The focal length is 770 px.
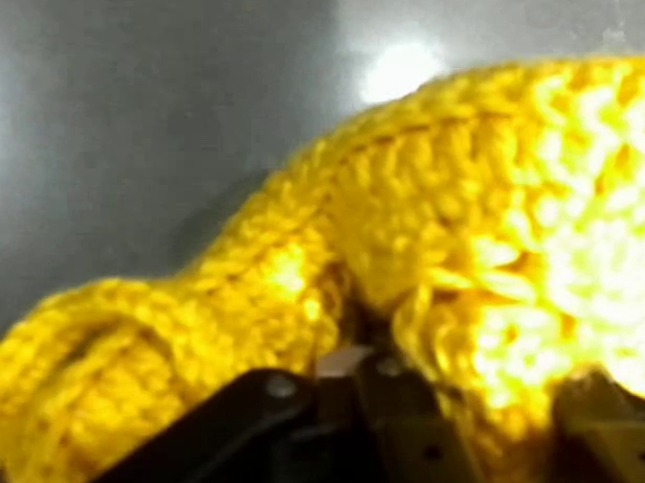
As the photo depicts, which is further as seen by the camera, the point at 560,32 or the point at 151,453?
the point at 560,32

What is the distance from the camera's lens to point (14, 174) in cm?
15.4

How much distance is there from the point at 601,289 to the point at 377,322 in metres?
0.039

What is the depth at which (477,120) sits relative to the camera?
131 millimetres

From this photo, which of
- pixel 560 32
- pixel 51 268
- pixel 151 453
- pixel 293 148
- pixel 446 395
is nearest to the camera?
pixel 151 453

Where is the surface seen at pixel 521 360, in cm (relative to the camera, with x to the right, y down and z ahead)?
(3.2, 1.9, 12.3)

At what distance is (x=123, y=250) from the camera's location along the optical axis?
16.0cm

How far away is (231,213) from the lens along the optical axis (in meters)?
0.170

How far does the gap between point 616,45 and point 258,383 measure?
0.154 m

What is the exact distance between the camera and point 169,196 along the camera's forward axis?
16.5 centimetres

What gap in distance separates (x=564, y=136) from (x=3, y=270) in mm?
108

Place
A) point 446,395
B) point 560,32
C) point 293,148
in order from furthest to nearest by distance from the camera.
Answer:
point 560,32, point 293,148, point 446,395

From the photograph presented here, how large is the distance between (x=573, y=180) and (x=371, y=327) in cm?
4.5

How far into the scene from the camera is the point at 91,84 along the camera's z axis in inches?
6.36

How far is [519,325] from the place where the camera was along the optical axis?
0.124 metres

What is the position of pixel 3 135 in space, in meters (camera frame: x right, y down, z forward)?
(-0.064, -0.021, 0.154)

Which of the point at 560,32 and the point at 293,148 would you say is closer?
the point at 293,148

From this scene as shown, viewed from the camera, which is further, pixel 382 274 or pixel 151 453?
pixel 382 274

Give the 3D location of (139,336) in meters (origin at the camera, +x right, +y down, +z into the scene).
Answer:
(-0.034, 0.018, 0.140)

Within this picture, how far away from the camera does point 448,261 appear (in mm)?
128

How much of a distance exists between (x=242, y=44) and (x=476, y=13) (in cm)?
6.5

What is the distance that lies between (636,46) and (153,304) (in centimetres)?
15.8

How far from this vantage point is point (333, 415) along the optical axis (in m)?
0.123
